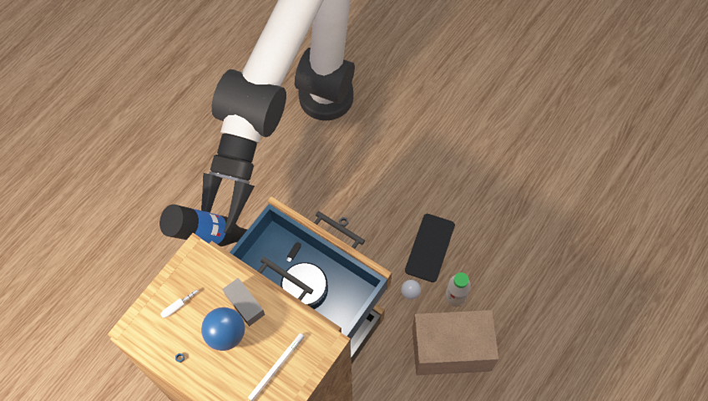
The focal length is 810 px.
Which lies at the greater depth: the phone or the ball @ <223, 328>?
the phone

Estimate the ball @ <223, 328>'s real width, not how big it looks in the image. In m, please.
approx. 0.07 metres

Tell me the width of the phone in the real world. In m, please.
approx. 0.07 metres

